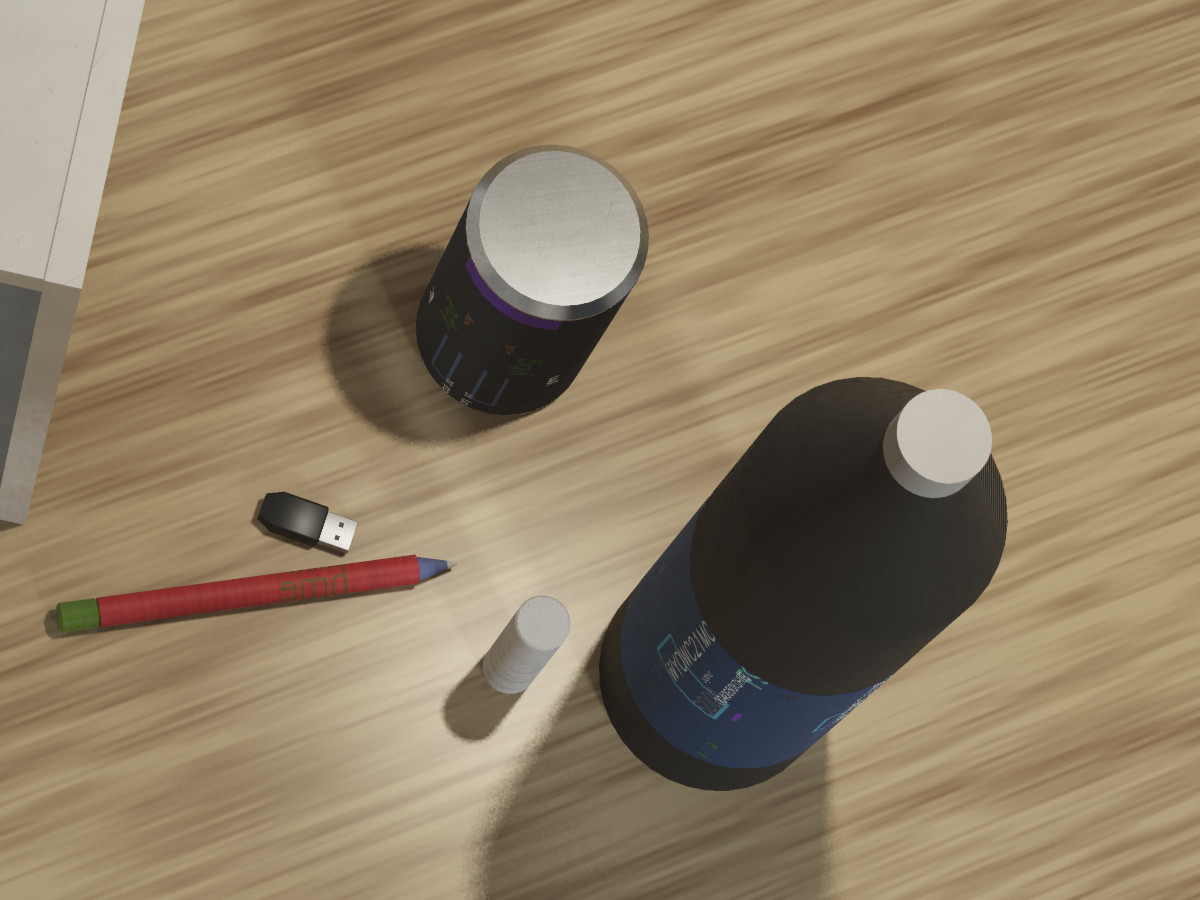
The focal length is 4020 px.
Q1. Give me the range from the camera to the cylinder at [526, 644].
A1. 1.43 m.

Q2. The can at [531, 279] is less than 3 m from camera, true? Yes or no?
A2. Yes.

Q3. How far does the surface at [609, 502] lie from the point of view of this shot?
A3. 1.52 m.

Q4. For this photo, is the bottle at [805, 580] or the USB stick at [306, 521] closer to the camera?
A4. The bottle.

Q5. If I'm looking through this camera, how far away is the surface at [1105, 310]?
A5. 1.59 m.

